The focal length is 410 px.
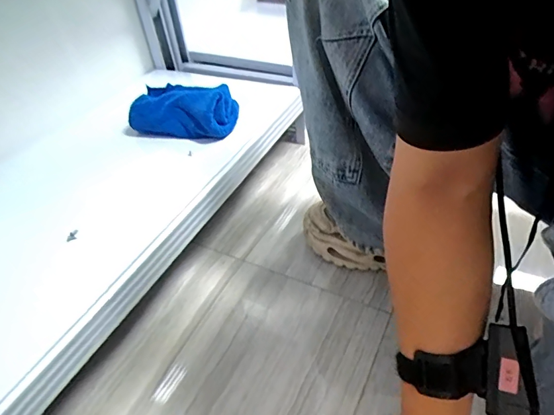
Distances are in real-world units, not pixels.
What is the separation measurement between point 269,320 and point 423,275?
1.112 ft

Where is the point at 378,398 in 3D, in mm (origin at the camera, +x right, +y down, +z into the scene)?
(129, 241, 523)

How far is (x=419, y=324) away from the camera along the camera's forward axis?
333 millimetres

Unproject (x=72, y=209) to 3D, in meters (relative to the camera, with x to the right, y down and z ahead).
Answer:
(-0.447, 0.005, 0.906)

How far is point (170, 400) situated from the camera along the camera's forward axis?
1.768 ft

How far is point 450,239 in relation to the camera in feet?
1.045

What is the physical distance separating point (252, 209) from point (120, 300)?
1.106 feet

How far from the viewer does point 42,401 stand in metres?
0.447

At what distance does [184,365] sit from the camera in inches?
22.66

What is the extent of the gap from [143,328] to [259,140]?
1.202 feet

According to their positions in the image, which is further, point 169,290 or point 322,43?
point 169,290

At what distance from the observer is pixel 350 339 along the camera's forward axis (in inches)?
23.13

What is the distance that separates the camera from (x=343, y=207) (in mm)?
572

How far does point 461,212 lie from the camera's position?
1.040 feet

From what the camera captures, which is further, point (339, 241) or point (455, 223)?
point (339, 241)

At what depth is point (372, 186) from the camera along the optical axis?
53.4 centimetres

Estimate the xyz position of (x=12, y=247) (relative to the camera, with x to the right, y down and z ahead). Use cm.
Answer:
(-57.4, 8.7, 90.1)

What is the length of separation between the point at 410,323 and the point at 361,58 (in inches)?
10.62

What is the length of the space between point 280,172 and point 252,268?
0.268m

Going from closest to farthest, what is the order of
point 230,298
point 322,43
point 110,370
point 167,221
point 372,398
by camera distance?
point 322,43, point 372,398, point 110,370, point 230,298, point 167,221

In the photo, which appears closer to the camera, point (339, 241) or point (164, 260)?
point (164, 260)

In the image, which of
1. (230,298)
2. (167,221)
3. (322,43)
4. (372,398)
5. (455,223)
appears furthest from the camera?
(167,221)

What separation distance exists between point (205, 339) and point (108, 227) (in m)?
0.464
